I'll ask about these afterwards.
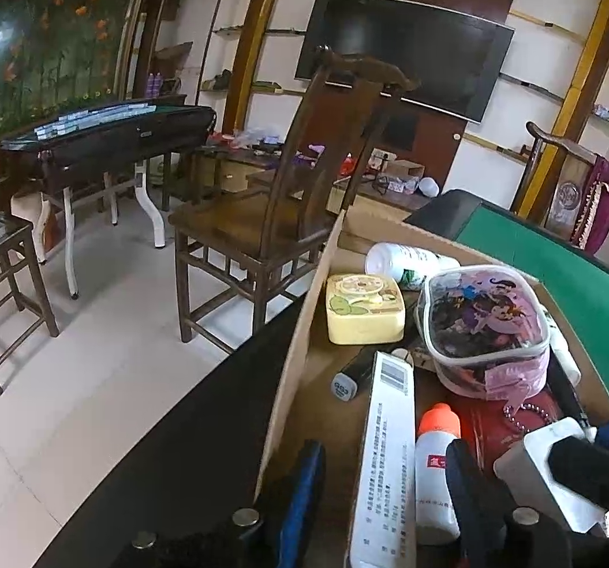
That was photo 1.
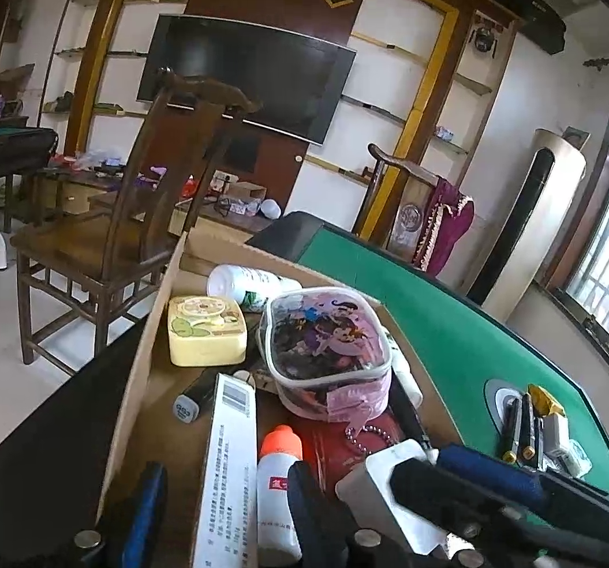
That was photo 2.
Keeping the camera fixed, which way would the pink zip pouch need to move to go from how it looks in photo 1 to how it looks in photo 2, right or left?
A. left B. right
A.
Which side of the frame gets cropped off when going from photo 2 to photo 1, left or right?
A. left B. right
B.
